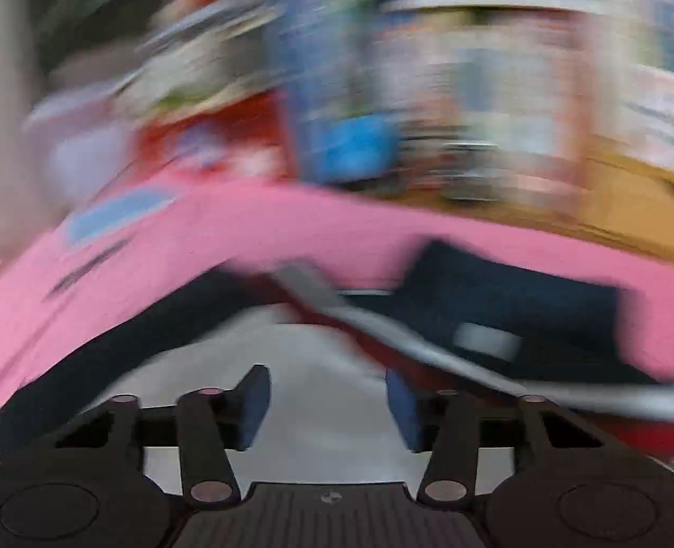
[request] Say the depth of pixel (182, 255). Round it.
[reply] about 39 cm
[request] What's nearer the camera in this picture, pixel (351, 301) or pixel (306, 116)?
[reply] pixel (351, 301)
[request] need distance pixel (114, 122) to pixel (351, 301)
Round it.
[reply] about 62 cm
[request] Work out how far pixel (616, 63) is from the camera's viewpoint. Round it.
[reply] about 28 cm
[request] Is it pixel (98, 280) or pixel (415, 299) that's closer to the camera?
[reply] pixel (415, 299)
[request] quick q: pixel (114, 122) under 28 cm from the cam?
[reply] no
